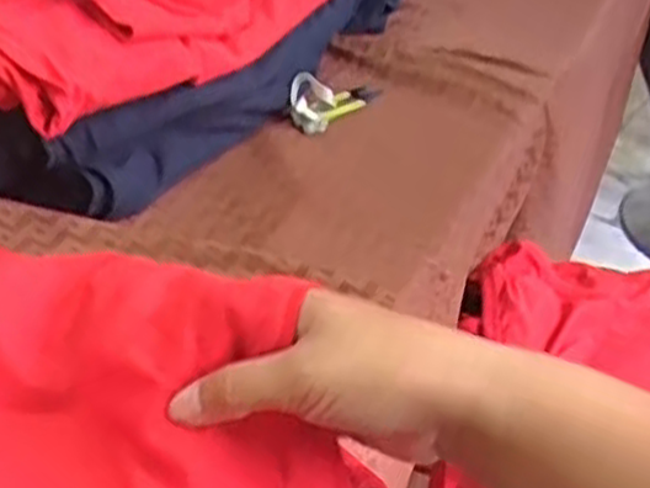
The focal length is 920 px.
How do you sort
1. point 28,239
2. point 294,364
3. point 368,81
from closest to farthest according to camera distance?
point 294,364 → point 28,239 → point 368,81

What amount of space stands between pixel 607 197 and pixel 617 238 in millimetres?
184

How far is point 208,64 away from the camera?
641 millimetres

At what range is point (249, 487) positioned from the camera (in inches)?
13.76

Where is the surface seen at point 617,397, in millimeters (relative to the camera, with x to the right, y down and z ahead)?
(106, 55, 333)

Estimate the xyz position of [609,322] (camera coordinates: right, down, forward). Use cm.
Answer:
(27.0, 7.4, 87.4)

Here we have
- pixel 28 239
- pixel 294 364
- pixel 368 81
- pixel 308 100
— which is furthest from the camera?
pixel 368 81

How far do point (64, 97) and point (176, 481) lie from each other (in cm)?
26.2

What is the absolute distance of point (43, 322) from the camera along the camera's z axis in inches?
16.76

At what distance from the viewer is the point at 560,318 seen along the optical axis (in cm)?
87.7

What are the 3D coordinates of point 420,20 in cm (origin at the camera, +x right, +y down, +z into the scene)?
(10.0, -23.5, 96.7)

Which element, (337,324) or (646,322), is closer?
(337,324)

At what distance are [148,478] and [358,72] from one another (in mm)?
577

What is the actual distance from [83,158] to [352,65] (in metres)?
0.354

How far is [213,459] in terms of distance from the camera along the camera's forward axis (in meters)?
0.347

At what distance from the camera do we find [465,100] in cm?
83.5

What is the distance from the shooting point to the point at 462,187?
0.704m

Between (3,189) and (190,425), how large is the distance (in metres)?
0.287

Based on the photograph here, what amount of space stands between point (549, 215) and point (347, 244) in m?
0.551

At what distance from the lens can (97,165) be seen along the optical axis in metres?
0.580

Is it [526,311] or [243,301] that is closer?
[243,301]

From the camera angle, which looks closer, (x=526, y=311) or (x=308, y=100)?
(x=308, y=100)

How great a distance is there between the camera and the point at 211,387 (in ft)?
1.134
